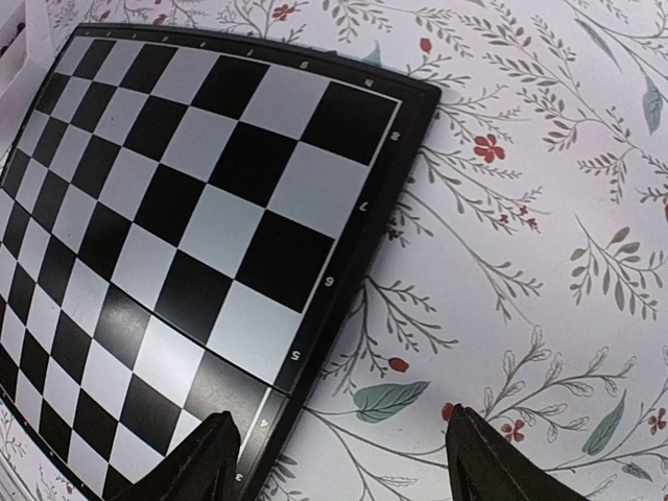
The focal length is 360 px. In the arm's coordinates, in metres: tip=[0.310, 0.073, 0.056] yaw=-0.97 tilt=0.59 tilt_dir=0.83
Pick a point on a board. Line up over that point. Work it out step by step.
Board: at (203, 182)
Where the gripper would land: (358, 387)
Gap right in the picture ≈ -0.064 m
Gap up in the picture ≈ 0.090 m
Picture right, in the arm's axes = (cos(yaw), sin(yaw)) = (cos(-0.97), sin(-0.97)) = (0.565, -0.825)
Picture up, in the arm's axes = (-sin(yaw), cos(yaw)) = (0.825, 0.565)
Move = gap right * picture right + gap up * picture up = -0.064 * (0.565, -0.825) + 0.090 * (0.825, 0.565) = (0.038, 0.104) m
New position = tip + move = (0.310, 0.073) + (0.038, 0.104) = (0.348, 0.177) m
Length of the move = sqrt(0.038^2 + 0.104^2) = 0.111 m
Lined up before moving (within 0.02 m)? 0.111 >= 0.02, so no
